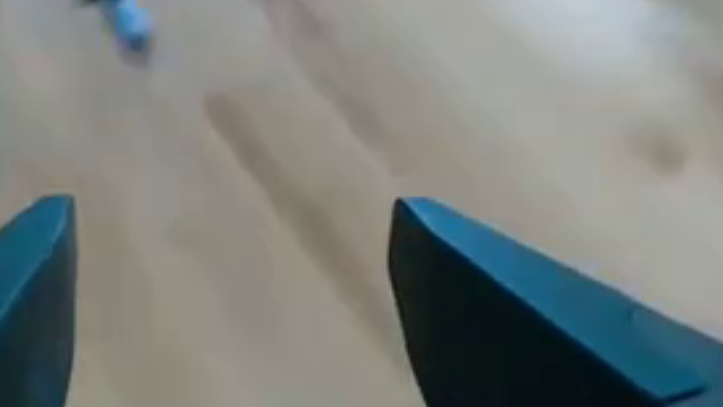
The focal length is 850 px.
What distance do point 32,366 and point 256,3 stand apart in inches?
11.13

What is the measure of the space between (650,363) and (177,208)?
0.743 ft

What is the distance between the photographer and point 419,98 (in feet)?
1.065

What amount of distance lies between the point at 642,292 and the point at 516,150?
61mm

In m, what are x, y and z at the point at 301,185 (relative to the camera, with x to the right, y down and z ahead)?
(-0.021, -0.006, 0.297)

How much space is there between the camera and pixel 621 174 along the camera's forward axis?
316 mm

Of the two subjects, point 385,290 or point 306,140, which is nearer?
point 385,290

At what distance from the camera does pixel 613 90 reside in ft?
1.109

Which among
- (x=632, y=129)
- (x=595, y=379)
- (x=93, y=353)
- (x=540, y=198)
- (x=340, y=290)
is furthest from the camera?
(x=632, y=129)

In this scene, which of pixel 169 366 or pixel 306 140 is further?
pixel 306 140

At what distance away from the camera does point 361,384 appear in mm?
261

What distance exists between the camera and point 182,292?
0.881 ft

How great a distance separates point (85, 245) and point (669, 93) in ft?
0.712

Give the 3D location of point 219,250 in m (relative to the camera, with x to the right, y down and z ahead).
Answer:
(-0.046, 0.015, 0.279)

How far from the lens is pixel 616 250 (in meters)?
0.298

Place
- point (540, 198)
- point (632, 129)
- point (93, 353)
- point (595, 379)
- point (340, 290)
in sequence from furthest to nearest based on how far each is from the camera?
point (632, 129)
point (540, 198)
point (340, 290)
point (93, 353)
point (595, 379)

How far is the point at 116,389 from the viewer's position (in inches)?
9.77

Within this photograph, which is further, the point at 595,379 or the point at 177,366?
the point at 177,366

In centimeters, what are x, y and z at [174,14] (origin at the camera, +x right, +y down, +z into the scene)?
(-7.5, -7.6, 33.6)

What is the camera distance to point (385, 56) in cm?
33.5

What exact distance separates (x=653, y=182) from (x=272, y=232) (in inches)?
5.11

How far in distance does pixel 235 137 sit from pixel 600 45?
14.7 centimetres

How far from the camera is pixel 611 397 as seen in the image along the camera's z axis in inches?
2.88
